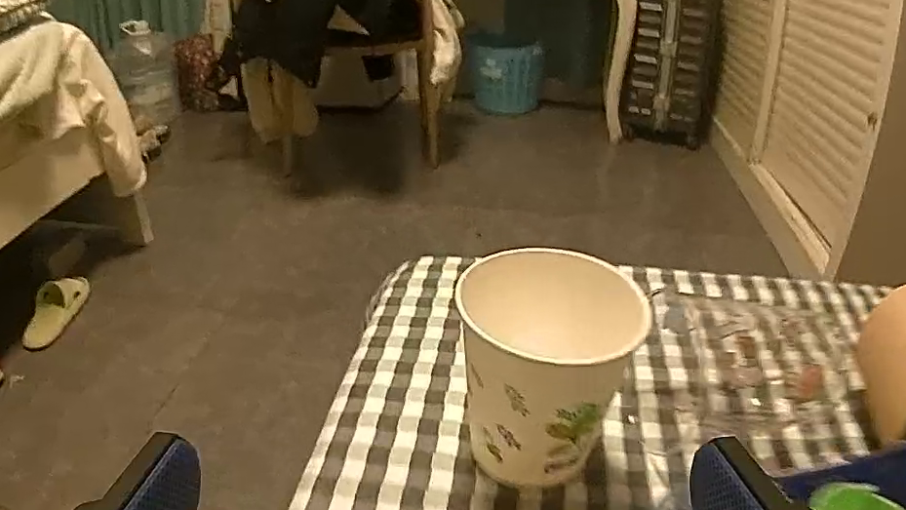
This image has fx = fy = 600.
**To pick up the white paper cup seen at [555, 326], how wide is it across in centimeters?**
5.7 cm.

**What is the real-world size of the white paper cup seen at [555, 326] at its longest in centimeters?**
9.3 cm.

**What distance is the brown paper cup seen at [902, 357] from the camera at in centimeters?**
21.1 cm.

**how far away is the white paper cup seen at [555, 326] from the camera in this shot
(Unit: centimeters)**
23.7 cm.

